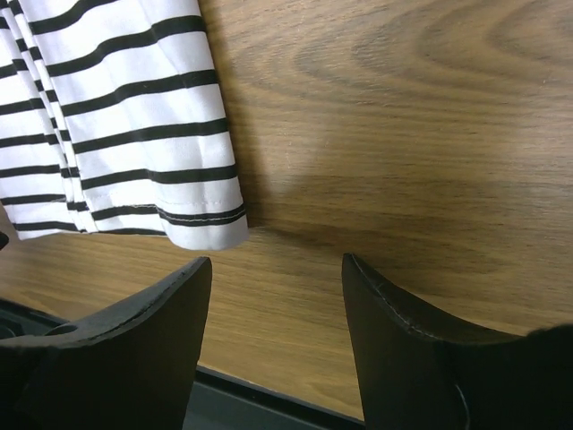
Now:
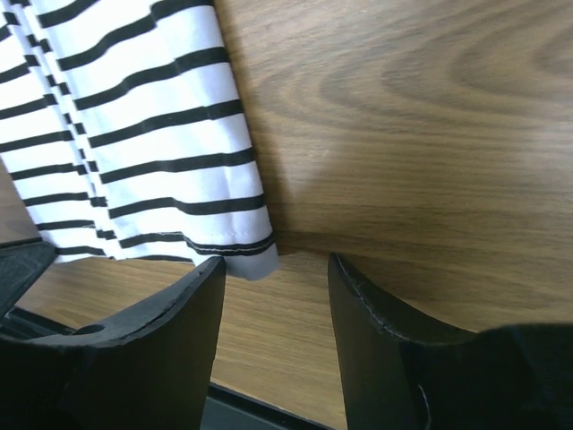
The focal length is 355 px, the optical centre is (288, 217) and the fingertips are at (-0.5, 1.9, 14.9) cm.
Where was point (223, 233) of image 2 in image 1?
[193, 202]
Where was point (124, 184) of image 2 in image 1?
[98, 155]
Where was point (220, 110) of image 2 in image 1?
[195, 79]
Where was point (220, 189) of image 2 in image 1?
[193, 158]
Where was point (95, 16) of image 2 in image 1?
out of view
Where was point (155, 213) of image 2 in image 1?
[129, 186]
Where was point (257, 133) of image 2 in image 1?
[232, 104]
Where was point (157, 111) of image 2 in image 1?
[131, 79]
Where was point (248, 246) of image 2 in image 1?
[218, 216]
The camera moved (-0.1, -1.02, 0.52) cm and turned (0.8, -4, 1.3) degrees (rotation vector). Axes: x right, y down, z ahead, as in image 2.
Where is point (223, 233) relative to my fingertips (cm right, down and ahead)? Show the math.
Same point in image 1: (193, 202)
Lens distortion: small
Without the rotation = (193, 202) rotated by (-0.8, 4, -1.3) degrees = (219, 209)
Parallax in y = 209 − 233 = -24 px
Pixels from centre = 209 − 217 = -8 px
Depth = (focal length × move down − pixels from centre × move ahead) / parallax = (355 × (-1.02) − (-8) × 0.52) / (-24) = (-362.1 − (-4.16)) / (-24) = -357.94 / (-24) = 14.9 cm
Right of the camera = (x − centre x) × depth / focal length = (223 − 288) × 14.9 / 355 = -2.7 cm
Down from the camera = (y − centre y) × depth / focal length = (233 − 217) × 14.9 / 355 = 0.7 cm
From the fingertips = (right, down, depth) − fingertips = (-2.7, 0.7, 14.9) − (-0.5, 1.9, 14.9) = (-2.2, -1.2, 0.0) cm
Between the fingers? maybe
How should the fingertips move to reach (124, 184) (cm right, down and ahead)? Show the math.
Same point in image 1: (98, 155)
Lens distortion: small
Without the rotation = (98, 155) rotated by (-0.8, 4, -1.3) degrees = (128, 166)
Parallax in y = 166 − 184 = -18 px
Pixels from centre = 166 − 217 = -51 px
Depth = (focal length × move down − pixels from centre × move ahead) / parallax = (355 × (-1.02) − (-51) × 0.52) / (-18) = (-362.1 − (-26.52)) / (-18) = -335.58 / (-18) = 18.6 cm
Right of the camera = (x − centre x) × depth / focal length = (124 − 288) × 18.6 / 355 = -8.6 cm
Down from the camera = (y − centre y) × depth / focal length = (184 − 217) × 18.6 / 355 = -1.7 cm
From the fingertips = (right, down, depth) − fingertips = (-8.6, -1.7, 18.6) − (-0.5, 1.9, 14.9) = (-8.1, -3.6, 3.7) cm
Between the fingers? no
